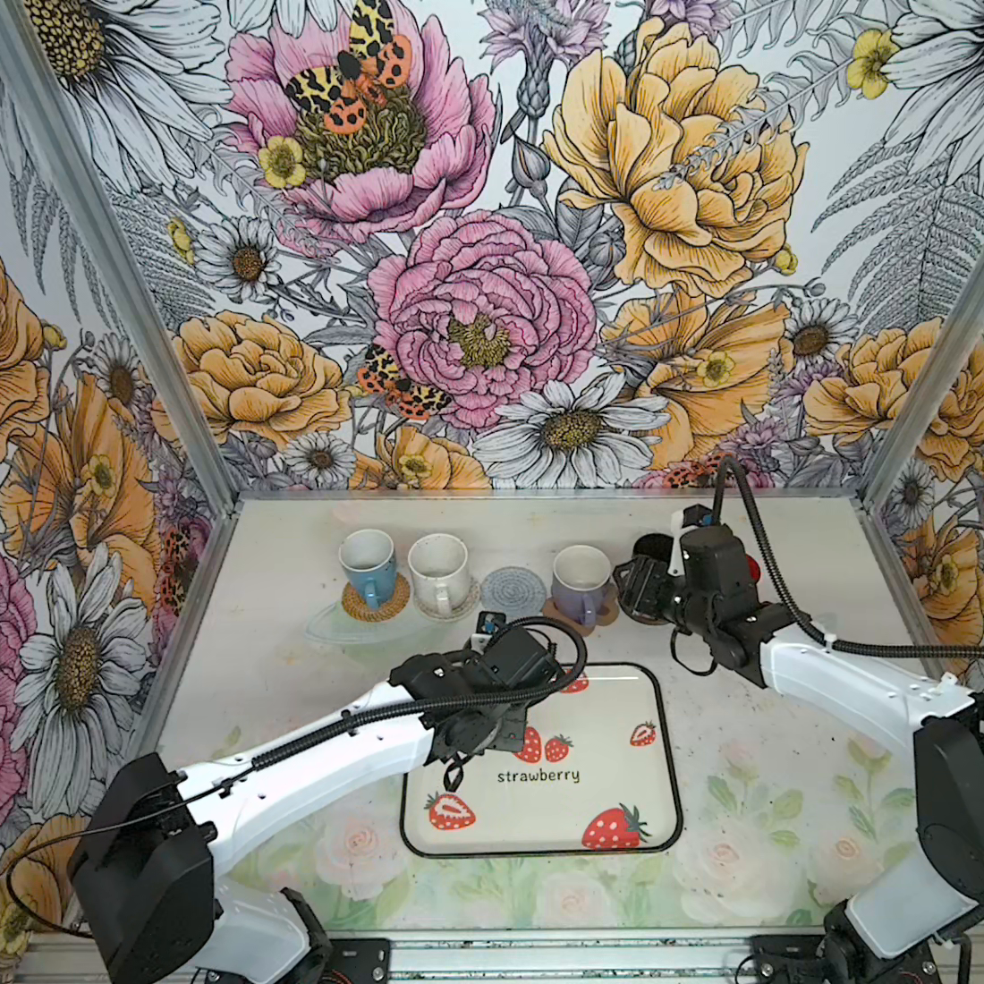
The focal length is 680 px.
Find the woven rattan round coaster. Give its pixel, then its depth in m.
(389, 610), 1.077 m
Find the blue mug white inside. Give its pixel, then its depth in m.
(367, 556), 1.059 m
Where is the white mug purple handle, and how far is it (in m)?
(581, 573), 1.085 m
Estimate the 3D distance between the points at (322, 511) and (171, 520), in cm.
24.5
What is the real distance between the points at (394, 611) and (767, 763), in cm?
59.3
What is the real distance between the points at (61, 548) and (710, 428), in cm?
98.6
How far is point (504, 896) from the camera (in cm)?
80.8
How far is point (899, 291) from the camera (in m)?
1.00
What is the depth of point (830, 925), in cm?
69.1
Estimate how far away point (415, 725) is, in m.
0.53
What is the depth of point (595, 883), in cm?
81.6
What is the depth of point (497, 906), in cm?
80.2
